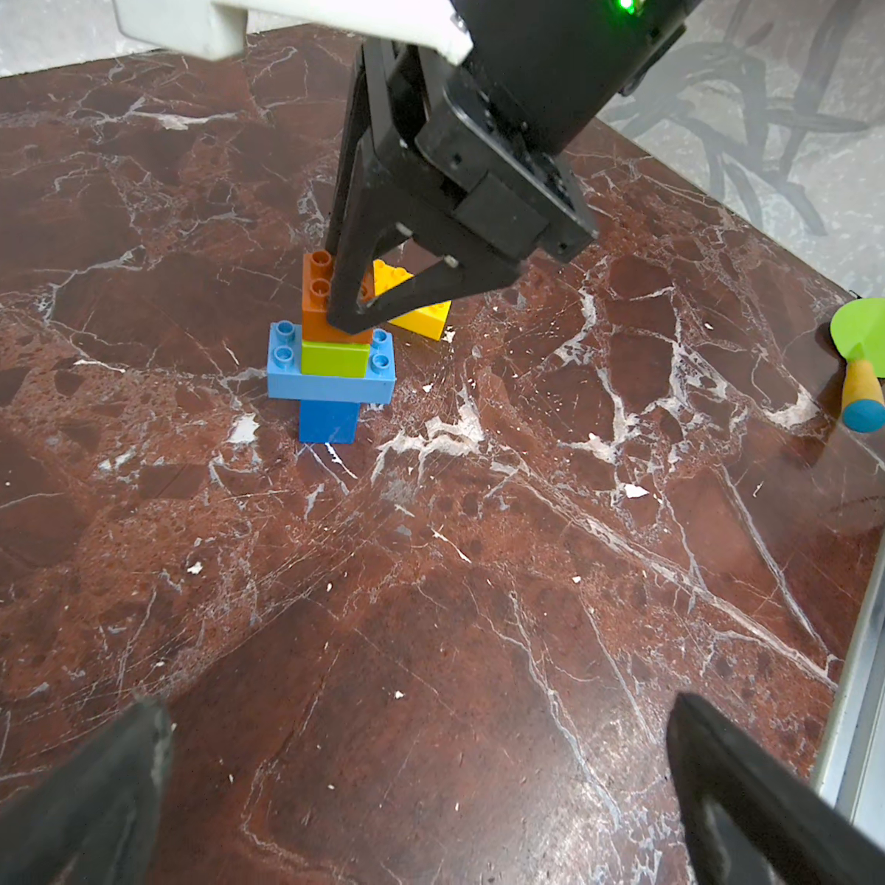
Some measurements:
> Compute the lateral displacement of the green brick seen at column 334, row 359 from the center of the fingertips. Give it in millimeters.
The lateral offset of the green brick seen at column 334, row 359 from the gripper fingertips is 40 millimeters left.
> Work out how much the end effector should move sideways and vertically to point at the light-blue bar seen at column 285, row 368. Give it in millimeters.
The end effector points straight at the light-blue bar seen at column 285, row 368 after shifting 65 millimeters left and 7 millimeters up.
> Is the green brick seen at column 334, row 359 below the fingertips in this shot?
No.
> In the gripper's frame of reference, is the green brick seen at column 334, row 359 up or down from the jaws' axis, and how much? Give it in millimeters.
The end-effector-frame vertical offset from the gripper line to the green brick seen at column 334, row 359 comes out to 13 millimeters up.
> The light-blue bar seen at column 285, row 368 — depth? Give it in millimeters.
From the lens, the light-blue bar seen at column 285, row 368 is about 243 millimeters away.
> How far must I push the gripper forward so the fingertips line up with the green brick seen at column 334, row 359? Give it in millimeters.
Ignoring sideways offset, the green brick seen at column 334, row 359 is ahead of the fingertips along the tool axis by 164 millimeters.
